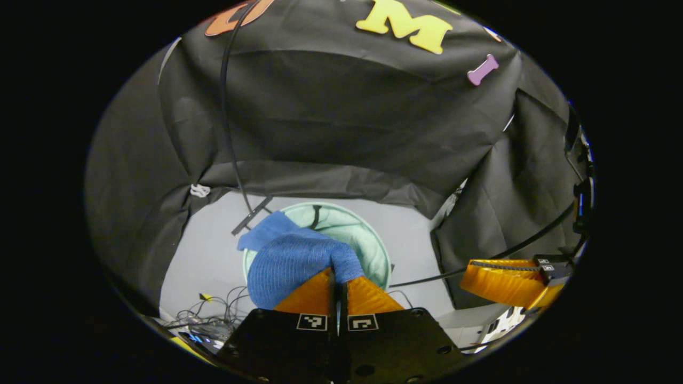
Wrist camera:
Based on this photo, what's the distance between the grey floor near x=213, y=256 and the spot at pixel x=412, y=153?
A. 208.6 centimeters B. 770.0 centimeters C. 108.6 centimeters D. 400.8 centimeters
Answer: C.
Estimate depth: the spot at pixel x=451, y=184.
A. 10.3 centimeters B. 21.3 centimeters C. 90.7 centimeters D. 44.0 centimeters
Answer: C.
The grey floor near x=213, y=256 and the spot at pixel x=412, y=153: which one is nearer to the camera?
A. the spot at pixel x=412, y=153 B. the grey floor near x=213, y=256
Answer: B.
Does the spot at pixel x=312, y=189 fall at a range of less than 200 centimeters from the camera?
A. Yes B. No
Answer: A.
